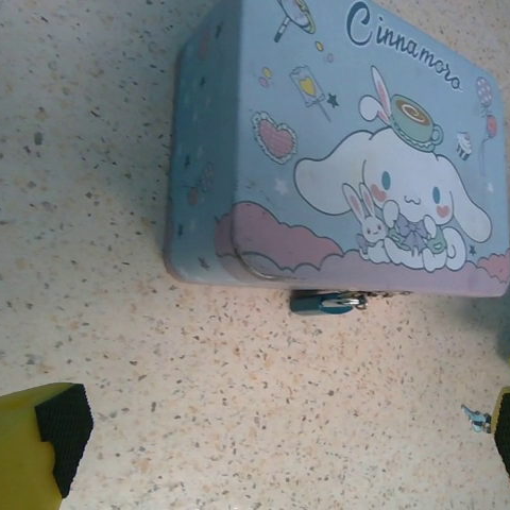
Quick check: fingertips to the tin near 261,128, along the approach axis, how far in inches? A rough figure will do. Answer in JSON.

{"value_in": 3}

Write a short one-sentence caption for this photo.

A pastel box decorated with a white long-eared cartoon character sits on a speckled surface between yellow and black gripper fingers.

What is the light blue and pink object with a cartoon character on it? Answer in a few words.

A Cinnamoroll box

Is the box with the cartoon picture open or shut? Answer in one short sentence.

The box is shut.

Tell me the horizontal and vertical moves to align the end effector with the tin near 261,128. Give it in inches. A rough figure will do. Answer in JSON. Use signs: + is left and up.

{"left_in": 0, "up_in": 2}

